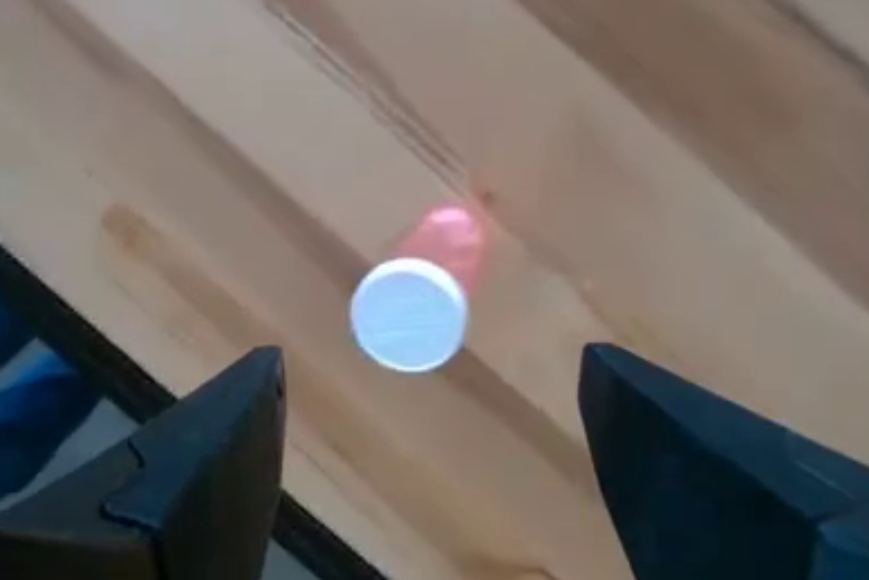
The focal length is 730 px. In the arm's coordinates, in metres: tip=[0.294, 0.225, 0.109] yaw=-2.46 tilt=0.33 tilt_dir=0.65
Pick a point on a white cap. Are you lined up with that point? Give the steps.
White cap: at (428, 314)
Going straight down, the gripper lands at: (539, 183)
Error right in the image ≈ -0.013 m
Error up in the image ≈ -0.011 m
Image right, in the arm's axes = (cos(yaw), sin(yaw)) = (cos(-2.46), sin(-2.46)) = (-0.777, -0.630)
Image up, in the arm's axes = (-sin(yaw), cos(yaw)) = (0.630, -0.777)
Move = error right · image right + error up · image up = -0.013 · (-0.777, -0.630) + (-0.011) · (0.630, -0.777) = (0.003, 0.017) m
Goal = tip + move = (0.294, 0.225) + (0.003, 0.017) = (0.297, 0.242) m
Distance to move = √(0.003² + 0.017²) = 0.017 m
Lined up (within 0.02 m)? 0.017 < 0.02, so yes
